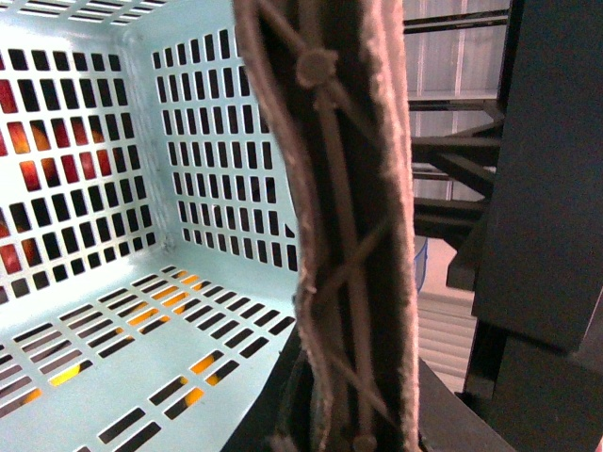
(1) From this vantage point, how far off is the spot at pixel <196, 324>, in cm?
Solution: 28 cm
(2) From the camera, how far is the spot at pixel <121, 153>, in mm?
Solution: 321 mm
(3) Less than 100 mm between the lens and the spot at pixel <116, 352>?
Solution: no
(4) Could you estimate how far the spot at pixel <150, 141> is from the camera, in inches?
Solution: 13 in
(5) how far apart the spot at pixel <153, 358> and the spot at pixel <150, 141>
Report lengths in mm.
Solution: 188 mm
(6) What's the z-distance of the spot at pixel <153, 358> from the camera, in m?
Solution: 0.25 m
